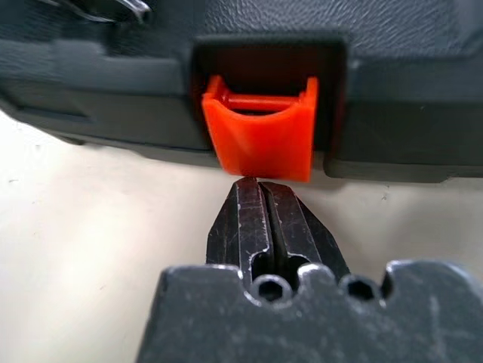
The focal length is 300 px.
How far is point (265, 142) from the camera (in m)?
0.07
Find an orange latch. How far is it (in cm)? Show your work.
Pixel: (258, 135)
Edges: (205, 120), (314, 129)
Size in the image = √((314 - 205)² + (129 - 120)²) = 109 px
Real size ≈ 2.7 cm
Depth = focal length · real size / size in the image = 300 · 2.7 / 109 = 7.4 cm
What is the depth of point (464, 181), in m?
0.10
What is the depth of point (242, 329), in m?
0.05
